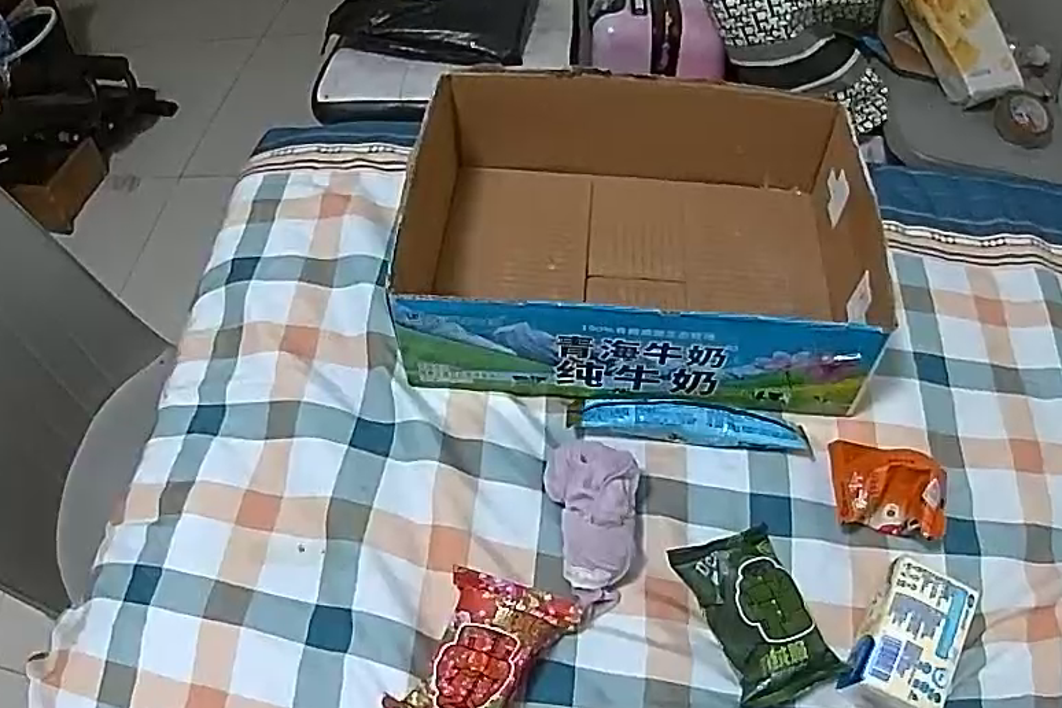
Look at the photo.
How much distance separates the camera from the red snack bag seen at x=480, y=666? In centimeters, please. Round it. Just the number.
48
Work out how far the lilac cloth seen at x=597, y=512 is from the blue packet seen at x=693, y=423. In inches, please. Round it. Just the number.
4
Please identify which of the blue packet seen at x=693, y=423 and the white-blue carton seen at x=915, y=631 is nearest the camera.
white-blue carton
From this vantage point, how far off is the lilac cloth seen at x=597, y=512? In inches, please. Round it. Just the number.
20
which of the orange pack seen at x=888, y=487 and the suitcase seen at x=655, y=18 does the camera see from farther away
suitcase
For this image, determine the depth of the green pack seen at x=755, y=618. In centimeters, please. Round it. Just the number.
49
